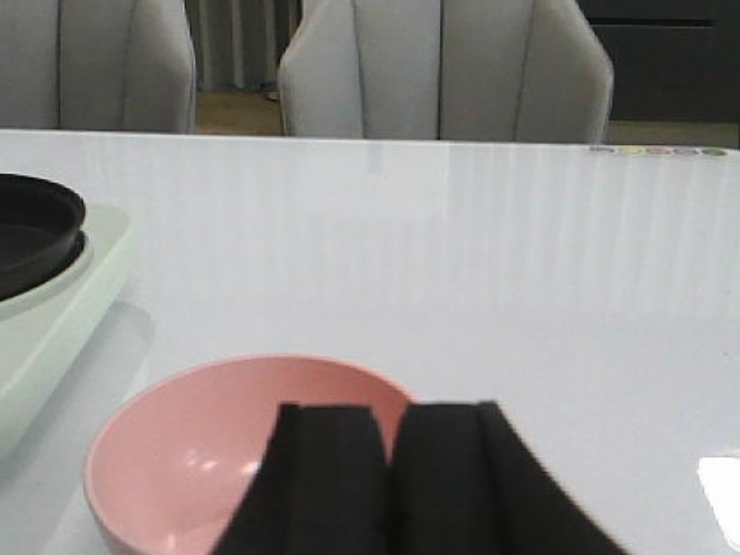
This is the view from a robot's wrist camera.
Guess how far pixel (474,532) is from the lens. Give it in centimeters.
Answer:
9.1 cm.
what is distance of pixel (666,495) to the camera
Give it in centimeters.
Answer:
41.3 cm.
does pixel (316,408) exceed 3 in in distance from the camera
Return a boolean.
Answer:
True
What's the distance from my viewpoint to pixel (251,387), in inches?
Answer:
15.6 in.
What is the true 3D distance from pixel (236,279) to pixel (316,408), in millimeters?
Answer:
504 mm.
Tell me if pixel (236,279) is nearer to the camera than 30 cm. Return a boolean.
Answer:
False
